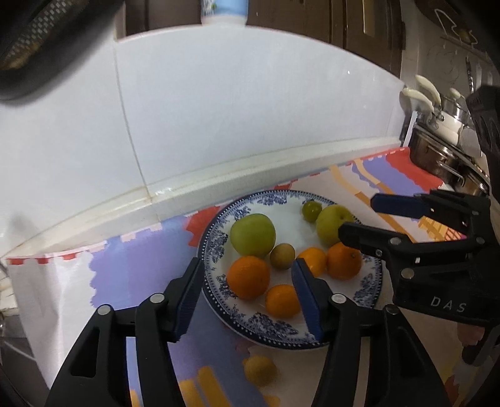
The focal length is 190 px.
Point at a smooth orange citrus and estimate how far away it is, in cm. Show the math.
Location: (249, 276)
Opposite edges: (239, 297), (257, 257)
Span in pixels = √((257 − 239)² + (297 − 257)²) = 44 px
True span ≈ 4.0 cm
Depth = focal length × true span ÷ span in pixels = 190 × 4.0 ÷ 44 = 17.3 cm
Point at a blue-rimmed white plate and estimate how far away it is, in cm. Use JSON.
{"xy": [249, 318], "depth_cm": 15.4}
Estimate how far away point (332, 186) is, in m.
0.314
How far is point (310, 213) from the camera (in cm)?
24.5
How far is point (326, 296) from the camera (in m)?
0.079
